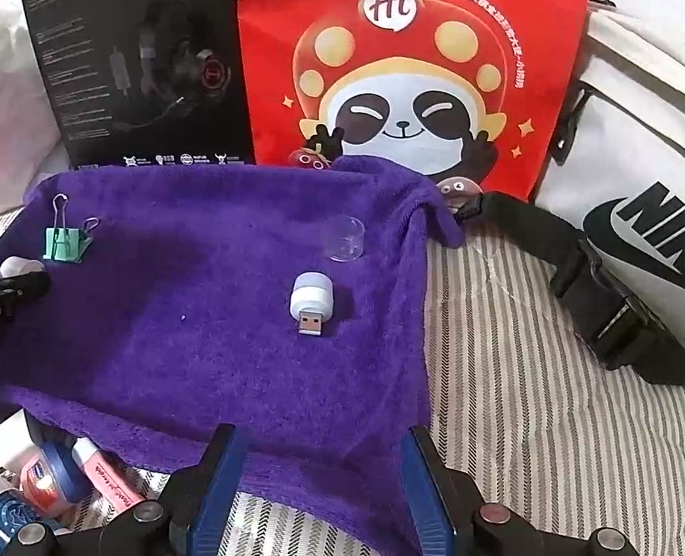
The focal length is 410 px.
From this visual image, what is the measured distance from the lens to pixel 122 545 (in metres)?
0.054

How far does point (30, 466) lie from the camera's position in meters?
0.145

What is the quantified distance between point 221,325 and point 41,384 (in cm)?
12.6

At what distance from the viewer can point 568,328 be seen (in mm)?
241

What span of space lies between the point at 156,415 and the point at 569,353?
0.816ft

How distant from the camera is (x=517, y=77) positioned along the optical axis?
233mm

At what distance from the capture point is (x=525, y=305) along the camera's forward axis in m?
0.253

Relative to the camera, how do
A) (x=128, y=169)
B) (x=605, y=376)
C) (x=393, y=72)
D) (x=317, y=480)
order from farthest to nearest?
(x=128, y=169) → (x=393, y=72) → (x=605, y=376) → (x=317, y=480)

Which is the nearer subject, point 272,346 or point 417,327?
point 417,327

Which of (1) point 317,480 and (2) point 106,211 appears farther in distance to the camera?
(2) point 106,211

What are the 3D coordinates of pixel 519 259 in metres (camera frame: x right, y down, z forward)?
(0.132, -0.016, 0.283)

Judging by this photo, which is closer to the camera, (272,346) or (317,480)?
(317,480)

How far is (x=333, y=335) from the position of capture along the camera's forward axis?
8.82 inches

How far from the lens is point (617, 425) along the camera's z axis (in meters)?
0.190

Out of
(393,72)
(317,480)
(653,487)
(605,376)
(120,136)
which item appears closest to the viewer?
(317,480)

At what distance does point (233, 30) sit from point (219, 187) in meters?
0.123

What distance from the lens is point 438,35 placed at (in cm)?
22.3

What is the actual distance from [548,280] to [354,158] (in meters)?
0.167

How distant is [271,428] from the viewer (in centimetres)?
18.5

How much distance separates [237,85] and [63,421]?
26.1 centimetres

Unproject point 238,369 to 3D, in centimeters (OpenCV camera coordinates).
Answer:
(-5.6, 4.8, 20.8)

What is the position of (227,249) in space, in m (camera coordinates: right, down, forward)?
(-0.080, -0.021, 0.273)

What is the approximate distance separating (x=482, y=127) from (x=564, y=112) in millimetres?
66
